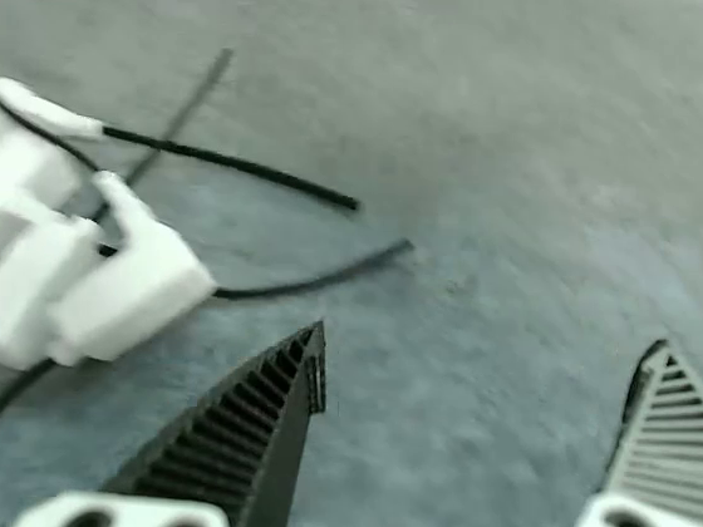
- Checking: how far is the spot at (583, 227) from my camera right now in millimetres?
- It's 237mm away.
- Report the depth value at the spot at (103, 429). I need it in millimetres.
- Roughly 188mm from the viewpoint.
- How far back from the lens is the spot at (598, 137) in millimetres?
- Depth: 272mm.
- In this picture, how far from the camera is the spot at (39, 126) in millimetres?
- It's about 255mm away.
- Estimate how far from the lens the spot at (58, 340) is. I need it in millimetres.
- I'd estimate 188mm.
